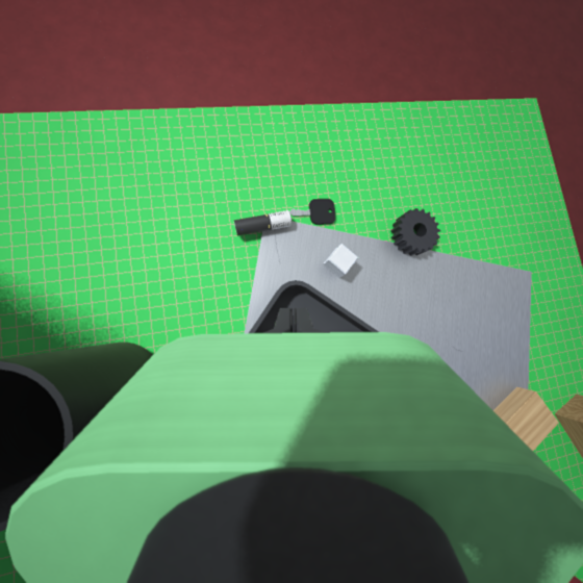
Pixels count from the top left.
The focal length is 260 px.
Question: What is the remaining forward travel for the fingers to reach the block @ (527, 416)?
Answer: 2.0 inches

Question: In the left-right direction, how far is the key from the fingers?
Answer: Right: 1.0 inches

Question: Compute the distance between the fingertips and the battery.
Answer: 4.4 inches

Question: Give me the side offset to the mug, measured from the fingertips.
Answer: Left: 6.5 inches

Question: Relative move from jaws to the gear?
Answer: Right: 5.0 inches / up: 1.8 inches / forward: 4.8 inches

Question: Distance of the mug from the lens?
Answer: 6.7 inches

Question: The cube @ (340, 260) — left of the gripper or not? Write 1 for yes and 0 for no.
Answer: 0

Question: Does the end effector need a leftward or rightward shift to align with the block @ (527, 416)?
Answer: Right

